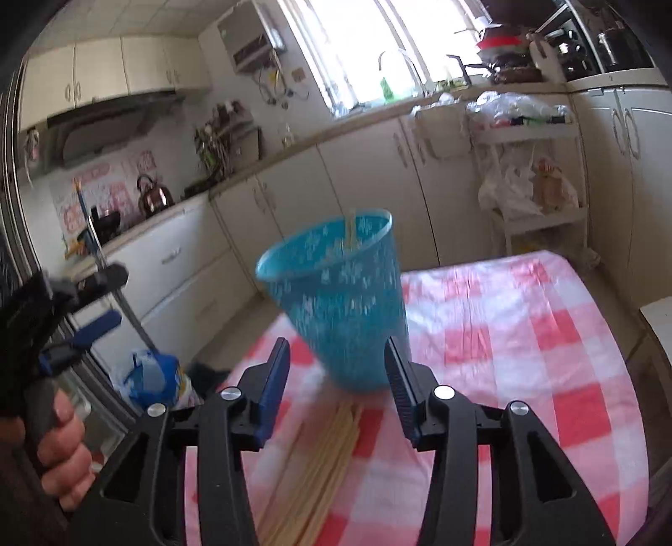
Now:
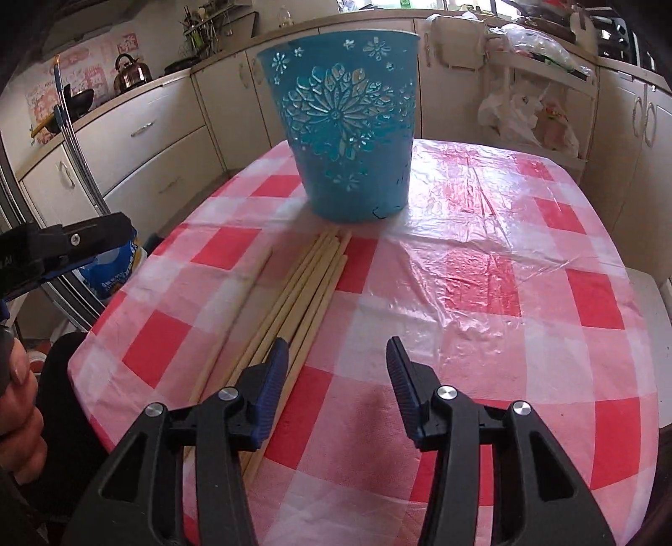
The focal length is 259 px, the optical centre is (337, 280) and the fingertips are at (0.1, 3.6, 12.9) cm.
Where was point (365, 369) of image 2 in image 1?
[373, 515]
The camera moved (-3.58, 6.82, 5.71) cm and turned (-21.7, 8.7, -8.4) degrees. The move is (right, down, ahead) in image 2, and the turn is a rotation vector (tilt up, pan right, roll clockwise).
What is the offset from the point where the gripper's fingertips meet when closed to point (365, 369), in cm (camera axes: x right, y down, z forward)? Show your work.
Same point in image 1: (373, 515)
Lens distortion: significant, but it mostly cancels in the depth
Corrected for the turn = (373, 515) rotated by (21.7, -8.7, 8.4) degrees = (309, 377)
Disparity in x = 309 - 365 = -56 px
Pixels from centre = 309 - 337 = -28 px
Depth = (focal length · move right - pixels from centre · move ahead) / disparity = (259 · (-3.58) - (-28) · 5.71) / (-56) = (-927.22 - (-159.88)) / (-56) = -767.34 / (-56) = 13.7 cm
Right of the camera ≈ 1.5 cm
Down from the camera ≈ 4.9 cm
From the fingertips = (right, down, depth) - fingertips = (1.5, 4.9, 13.7) - (0.1, 3.6, 12.9) = (1.4, 1.3, 0.8) cm
Is that point where the fingertips would close? maybe
